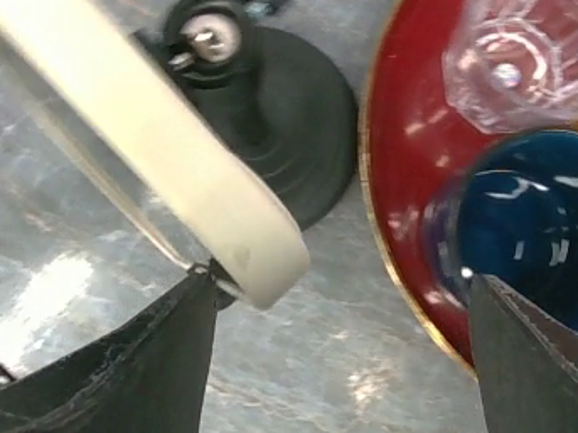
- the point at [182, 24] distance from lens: 176 millimeters.
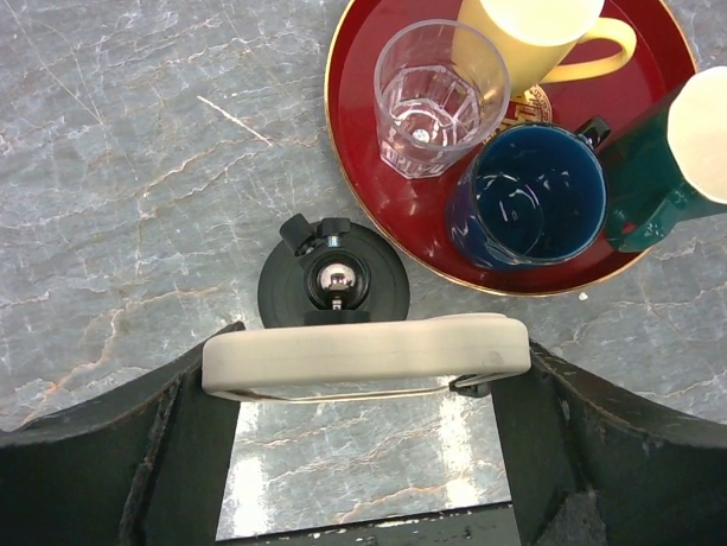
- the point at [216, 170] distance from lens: 359 millimeters.
